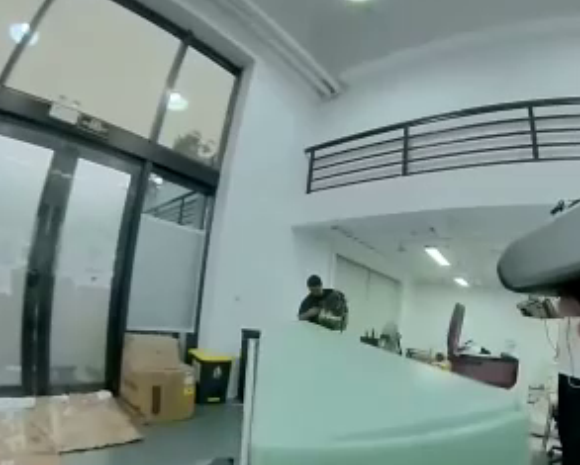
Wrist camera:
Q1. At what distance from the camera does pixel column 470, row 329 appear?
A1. The depth is 566 cm.

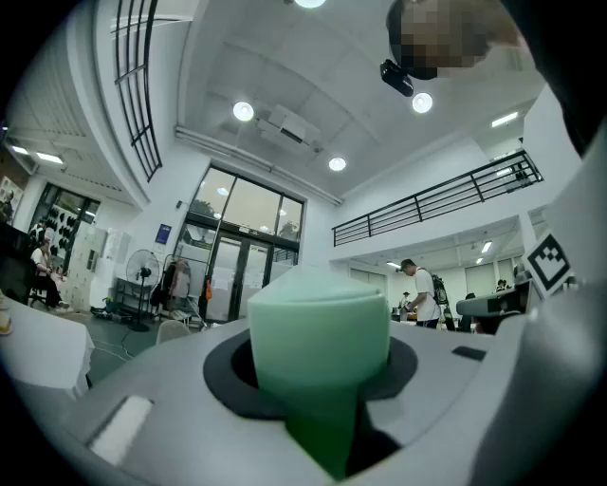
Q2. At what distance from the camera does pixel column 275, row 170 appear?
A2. The depth is 408 cm.

